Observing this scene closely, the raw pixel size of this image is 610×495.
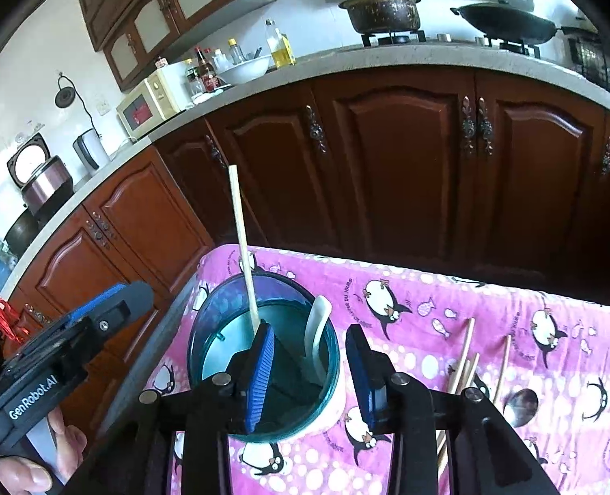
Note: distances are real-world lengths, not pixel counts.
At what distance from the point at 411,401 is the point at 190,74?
1324 millimetres

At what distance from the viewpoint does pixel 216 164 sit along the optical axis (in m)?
0.88

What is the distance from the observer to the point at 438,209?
2.122 ft

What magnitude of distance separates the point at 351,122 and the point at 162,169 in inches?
34.18

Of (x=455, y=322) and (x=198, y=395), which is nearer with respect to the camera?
(x=198, y=395)

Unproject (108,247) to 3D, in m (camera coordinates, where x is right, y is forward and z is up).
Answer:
(-0.805, 0.801, 0.020)

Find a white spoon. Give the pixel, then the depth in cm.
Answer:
[317, 325], 15.9 cm

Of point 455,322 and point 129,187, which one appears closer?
point 455,322

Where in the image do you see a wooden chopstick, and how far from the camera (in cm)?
[240,232], 17.7 cm

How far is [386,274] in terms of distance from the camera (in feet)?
0.86

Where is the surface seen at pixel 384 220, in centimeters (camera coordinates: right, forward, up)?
(25.1, 76.8, 8.8)

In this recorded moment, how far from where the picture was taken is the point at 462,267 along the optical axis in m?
0.74

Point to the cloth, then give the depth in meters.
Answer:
(425, 305), 0.231 meters

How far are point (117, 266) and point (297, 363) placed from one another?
1.02 m

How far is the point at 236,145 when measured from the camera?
0.79 m

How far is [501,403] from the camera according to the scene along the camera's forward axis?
155 millimetres

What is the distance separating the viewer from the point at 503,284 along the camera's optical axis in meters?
0.69

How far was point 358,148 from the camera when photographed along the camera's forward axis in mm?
631

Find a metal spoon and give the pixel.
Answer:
(520, 402)

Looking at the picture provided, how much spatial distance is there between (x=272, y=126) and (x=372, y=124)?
0.966ft

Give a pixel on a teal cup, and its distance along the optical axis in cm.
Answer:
[218,305], 19.5 cm

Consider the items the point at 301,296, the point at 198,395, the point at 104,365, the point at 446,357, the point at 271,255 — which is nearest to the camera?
the point at 198,395
